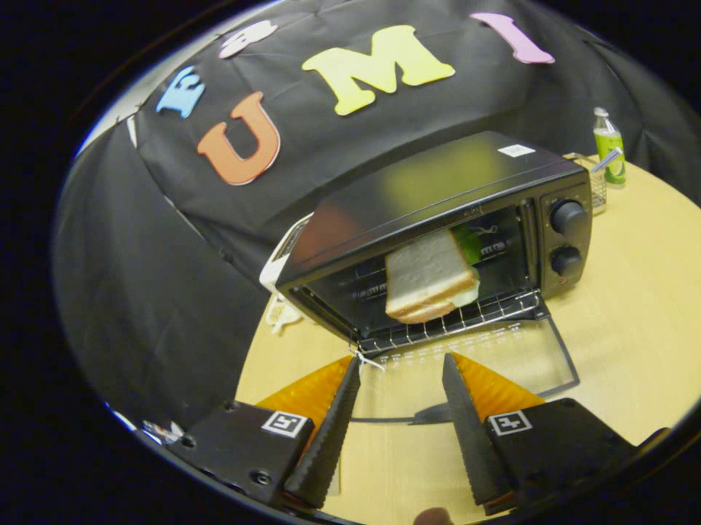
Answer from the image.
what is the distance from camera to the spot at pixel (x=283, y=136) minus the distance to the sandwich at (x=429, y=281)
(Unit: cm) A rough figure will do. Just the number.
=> 32
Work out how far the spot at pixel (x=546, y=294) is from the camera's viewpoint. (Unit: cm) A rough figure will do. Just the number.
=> 19
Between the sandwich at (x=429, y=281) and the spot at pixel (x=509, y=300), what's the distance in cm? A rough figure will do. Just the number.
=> 10
